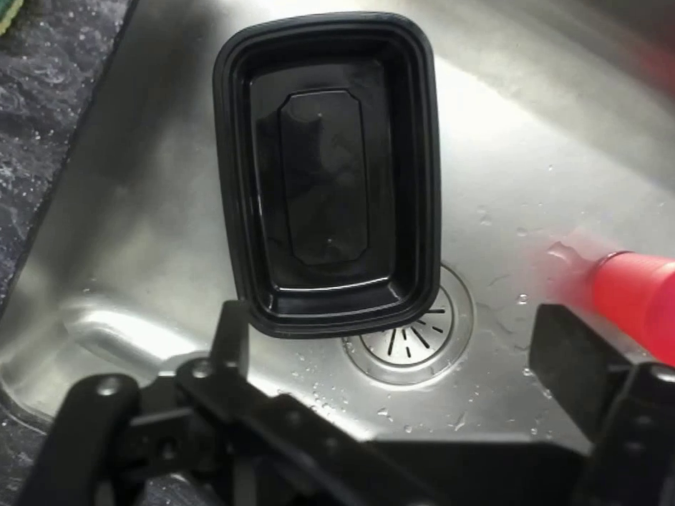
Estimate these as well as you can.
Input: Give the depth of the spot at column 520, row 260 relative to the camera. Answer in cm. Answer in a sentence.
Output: The range from the camera to the spot at column 520, row 260 is 45.1 centimeters.
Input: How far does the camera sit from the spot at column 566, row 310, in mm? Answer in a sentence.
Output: The spot at column 566, row 310 has a depth from the camera of 155 millimeters.
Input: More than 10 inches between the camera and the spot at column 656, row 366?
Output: Nope.
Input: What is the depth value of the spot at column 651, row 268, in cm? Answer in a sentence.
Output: From the lens, the spot at column 651, row 268 is about 40.5 centimeters away.
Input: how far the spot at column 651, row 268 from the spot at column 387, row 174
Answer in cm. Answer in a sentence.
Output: Going straight from the spot at column 651, row 268 to the spot at column 387, row 174 covers 20.4 centimeters.
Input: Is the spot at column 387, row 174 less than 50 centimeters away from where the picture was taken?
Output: Yep.
